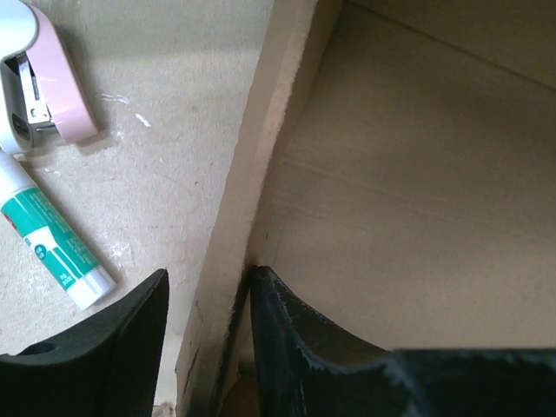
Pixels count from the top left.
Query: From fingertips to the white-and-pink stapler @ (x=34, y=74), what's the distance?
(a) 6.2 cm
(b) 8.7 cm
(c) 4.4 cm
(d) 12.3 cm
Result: (d)
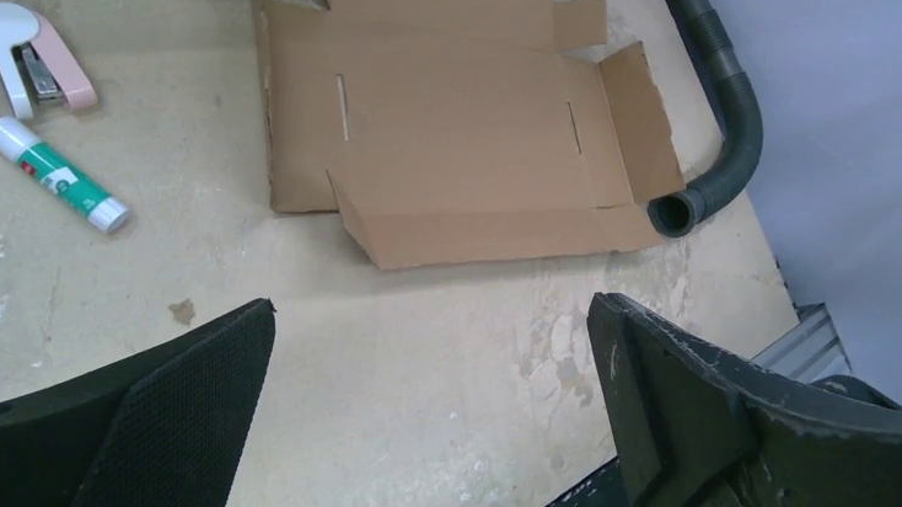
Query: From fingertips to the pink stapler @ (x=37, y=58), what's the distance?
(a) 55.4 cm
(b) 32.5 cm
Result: (b)
